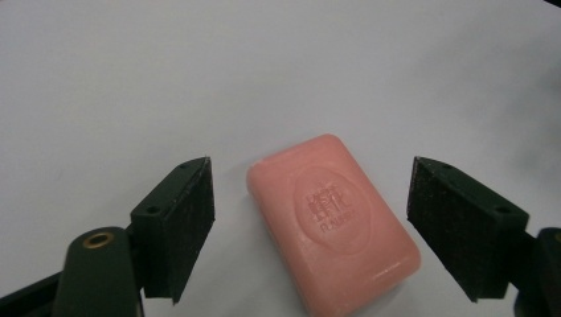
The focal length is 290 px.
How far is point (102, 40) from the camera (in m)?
0.220
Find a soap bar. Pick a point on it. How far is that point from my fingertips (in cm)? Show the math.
Where the fingertips would meet: at (306, 175), depth ~ 11.2 cm
Soap bar: at (349, 251), depth ~ 11.6 cm
Ahead = object depth - fingertip depth = 11.6 - 11.2 = 0.4 cm
Right of the fingertips ~ 1.8 cm
Down from the fingertips ~ 3.2 cm
Distance = sqrt(ahead**2 + right**2 + down**2) = sqrt(0.4**2 + 1.8**2 + 3.2**2) = 3.7 cm
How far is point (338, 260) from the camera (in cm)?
11.5
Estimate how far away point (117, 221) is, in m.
0.147
